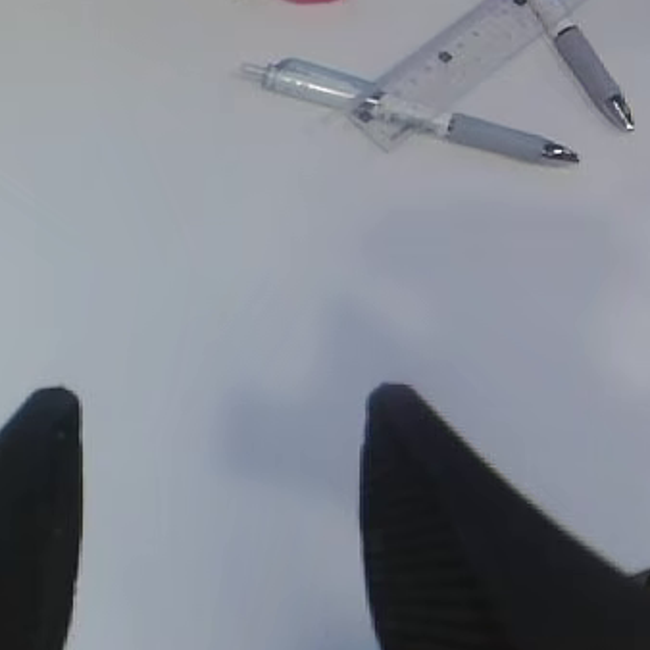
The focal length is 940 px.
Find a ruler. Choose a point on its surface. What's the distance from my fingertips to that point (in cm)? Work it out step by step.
Where the fingertips would meet: pixel (222, 454), depth ~ 12.0 cm
Ruler: pixel (470, 49), depth ~ 42.9 cm
Forward = object depth - fingertip depth = 42.9 - 12.0 = 30.9 cm
Right of the fingertips ~ 11.7 cm
Down from the fingertips ~ -10.2 cm
Straight-line distance = sqrt(forward**2 + right**2 + down**2) = sqrt(30.9**2 + 11.7**2 + (-10.2)**2) = 34.6 cm
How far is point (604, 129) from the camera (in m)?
0.418
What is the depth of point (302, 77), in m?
0.422
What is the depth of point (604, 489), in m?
0.343
